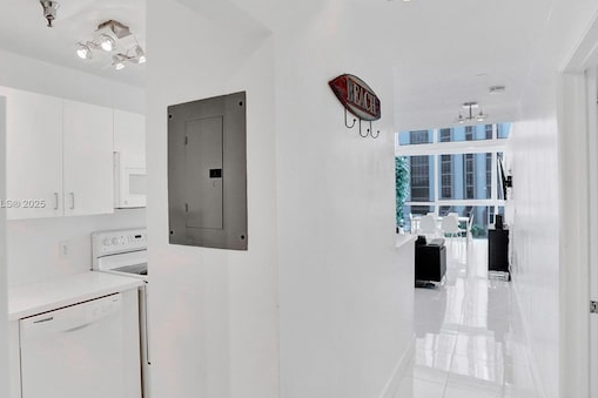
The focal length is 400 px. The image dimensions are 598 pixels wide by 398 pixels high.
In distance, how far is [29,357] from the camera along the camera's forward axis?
2.03 meters

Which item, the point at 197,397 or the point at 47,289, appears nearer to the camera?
the point at 197,397

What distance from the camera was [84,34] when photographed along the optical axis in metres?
2.37

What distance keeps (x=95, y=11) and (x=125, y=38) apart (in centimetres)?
36

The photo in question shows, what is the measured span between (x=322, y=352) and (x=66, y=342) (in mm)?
1553

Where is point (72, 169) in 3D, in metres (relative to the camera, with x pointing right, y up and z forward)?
(-1.52, 0.20, 2.56)

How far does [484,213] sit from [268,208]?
1025 cm

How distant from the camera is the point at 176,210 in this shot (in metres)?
1.60

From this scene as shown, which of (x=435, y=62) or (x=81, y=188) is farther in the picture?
(x=435, y=62)

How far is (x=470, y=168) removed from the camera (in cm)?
1068

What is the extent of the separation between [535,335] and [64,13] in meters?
3.85

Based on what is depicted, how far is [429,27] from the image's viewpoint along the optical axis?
264 centimetres

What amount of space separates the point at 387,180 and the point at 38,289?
2.51 m

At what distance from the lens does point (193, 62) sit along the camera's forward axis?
157 centimetres

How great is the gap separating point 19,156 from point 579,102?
305 centimetres

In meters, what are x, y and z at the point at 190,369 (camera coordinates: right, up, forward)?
(-0.44, -0.70, 1.58)

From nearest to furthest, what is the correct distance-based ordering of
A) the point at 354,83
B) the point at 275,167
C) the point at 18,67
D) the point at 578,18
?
the point at 275,167 → the point at 578,18 → the point at 354,83 → the point at 18,67

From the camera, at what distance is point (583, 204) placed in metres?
1.95

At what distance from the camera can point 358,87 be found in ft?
7.06

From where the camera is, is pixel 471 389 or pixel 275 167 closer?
pixel 275 167

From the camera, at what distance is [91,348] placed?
235 centimetres

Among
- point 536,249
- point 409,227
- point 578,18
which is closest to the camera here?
point 578,18

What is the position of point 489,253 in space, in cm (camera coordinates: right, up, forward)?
(316, -91, 686)
